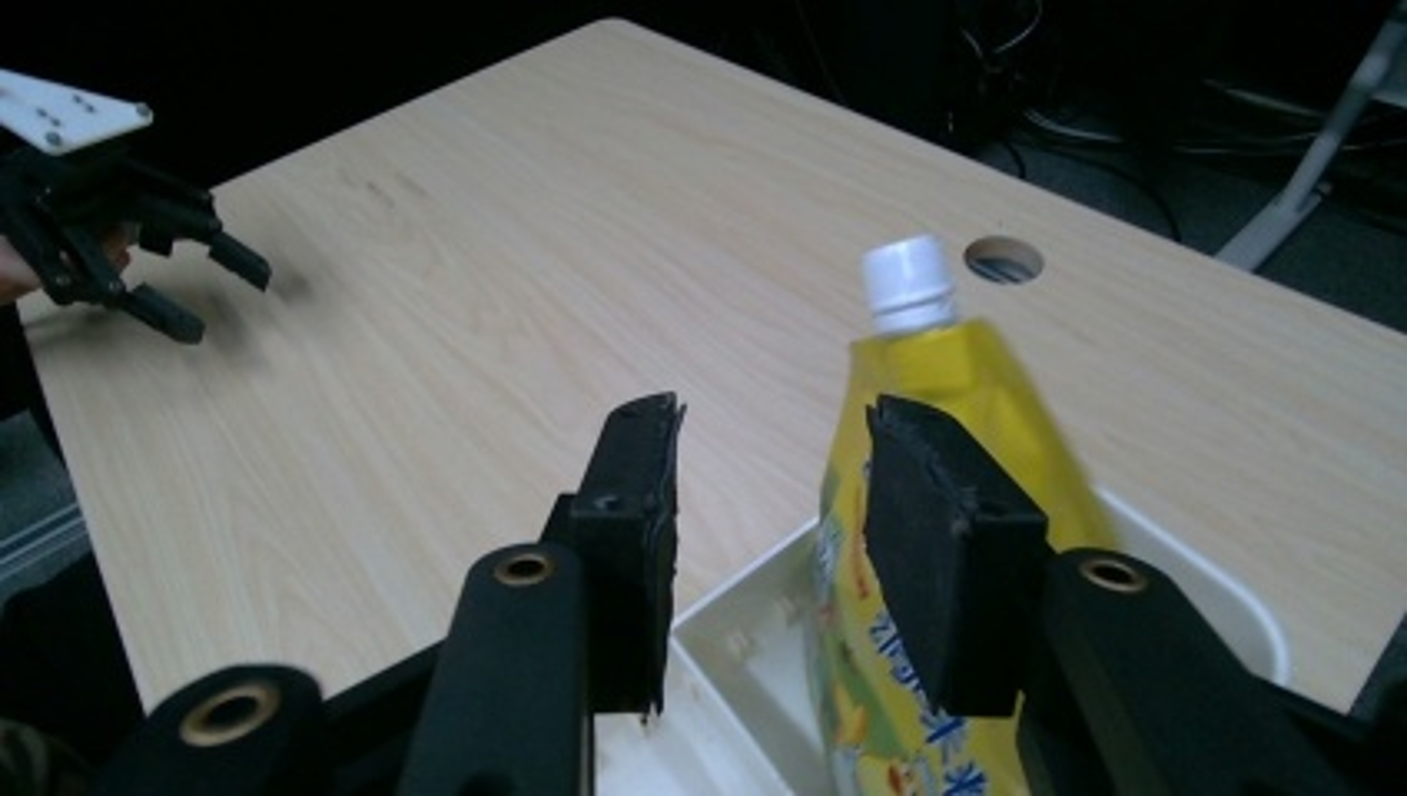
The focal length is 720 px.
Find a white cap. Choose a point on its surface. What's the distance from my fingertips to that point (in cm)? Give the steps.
Where the fingertips would meet: at (759, 439), depth: about 11.2 cm
White cap: at (907, 270), depth: about 17.2 cm
Forward = object depth - fingertip depth = 17.2 - 11.2 = 6.0 cm
Right of the fingertips: about 4.0 cm
Down from the fingertips: about -3.7 cm
Total distance = sqrt(forward^2 + right^2 + down^2) = sqrt(6.0^2 + 4.0^2 + (-3.7)^2) = 8.1 cm
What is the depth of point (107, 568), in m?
0.379
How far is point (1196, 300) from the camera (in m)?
0.423
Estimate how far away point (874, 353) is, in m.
0.180
